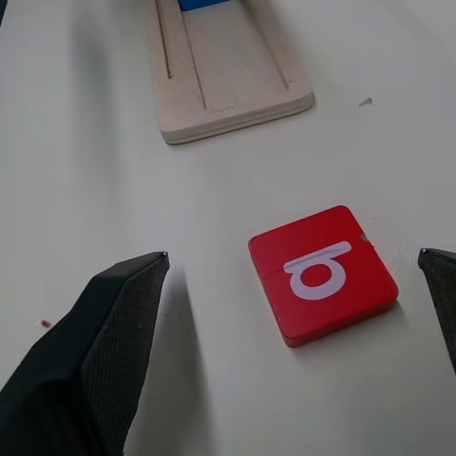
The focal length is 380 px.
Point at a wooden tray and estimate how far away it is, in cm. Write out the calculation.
Position in the image: (228, 71)
Edges: (152, 73), (295, 55)
Span in pixels = √((295 - 152)² + (73 - 55)²) = 144 px
Physical span ≈ 6.3 cm
Distance = focal length × physical span / span in pixels = 380 × 6.3 / 144 = 16.6 cm
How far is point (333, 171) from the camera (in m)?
0.133
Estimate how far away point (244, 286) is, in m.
0.109
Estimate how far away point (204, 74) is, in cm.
16.4
